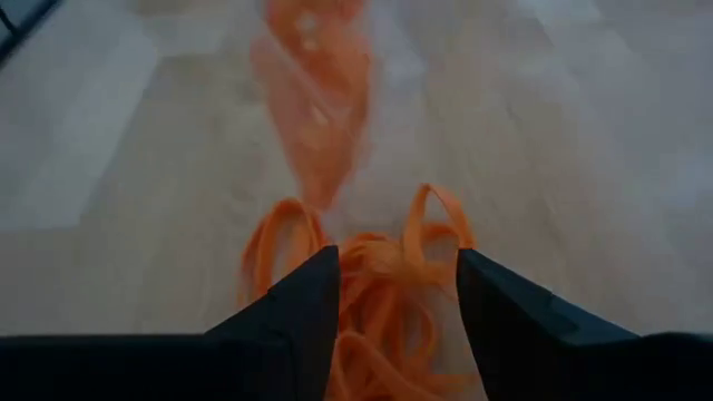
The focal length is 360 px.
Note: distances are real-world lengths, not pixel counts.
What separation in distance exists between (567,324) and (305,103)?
178mm

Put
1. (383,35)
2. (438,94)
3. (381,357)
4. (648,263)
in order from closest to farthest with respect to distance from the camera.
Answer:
(381,357) < (648,263) < (438,94) < (383,35)

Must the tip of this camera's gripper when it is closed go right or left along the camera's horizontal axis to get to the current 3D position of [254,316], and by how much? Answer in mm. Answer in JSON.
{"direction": "left", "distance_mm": 30}

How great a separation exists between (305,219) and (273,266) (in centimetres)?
2.4

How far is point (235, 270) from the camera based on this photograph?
0.483 ft

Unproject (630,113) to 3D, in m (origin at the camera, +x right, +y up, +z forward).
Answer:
(0.139, 0.046, 0.184)

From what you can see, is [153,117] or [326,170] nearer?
[326,170]

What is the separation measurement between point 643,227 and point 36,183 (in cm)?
28.7

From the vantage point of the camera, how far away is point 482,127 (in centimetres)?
18.5

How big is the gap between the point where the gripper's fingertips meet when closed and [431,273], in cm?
3.1

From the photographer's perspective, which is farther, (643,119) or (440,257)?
(643,119)

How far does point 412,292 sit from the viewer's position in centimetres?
13.1

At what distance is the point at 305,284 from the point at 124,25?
0.305 meters

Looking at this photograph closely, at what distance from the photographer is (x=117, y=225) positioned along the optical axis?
16.5cm

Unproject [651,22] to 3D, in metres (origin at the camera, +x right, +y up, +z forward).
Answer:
(0.187, 0.115, 0.229)

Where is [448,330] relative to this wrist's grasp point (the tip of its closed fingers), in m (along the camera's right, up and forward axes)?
(0.020, -0.027, 0.017)

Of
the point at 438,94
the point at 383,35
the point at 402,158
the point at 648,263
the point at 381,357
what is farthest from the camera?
the point at 383,35

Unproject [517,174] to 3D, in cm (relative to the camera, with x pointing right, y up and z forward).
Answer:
(7.2, 1.3, 16.6)

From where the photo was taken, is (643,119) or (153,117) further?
(153,117)

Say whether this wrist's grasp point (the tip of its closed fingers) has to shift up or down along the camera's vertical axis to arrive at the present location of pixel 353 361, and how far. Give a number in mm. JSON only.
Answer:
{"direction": "down", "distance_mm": 33}

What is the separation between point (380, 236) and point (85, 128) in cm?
18.7

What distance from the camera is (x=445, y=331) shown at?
0.126 meters

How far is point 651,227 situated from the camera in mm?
145

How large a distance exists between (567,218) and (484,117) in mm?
68

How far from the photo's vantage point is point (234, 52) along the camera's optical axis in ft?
0.795

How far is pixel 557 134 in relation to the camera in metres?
0.179

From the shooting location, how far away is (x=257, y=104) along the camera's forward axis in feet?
0.685
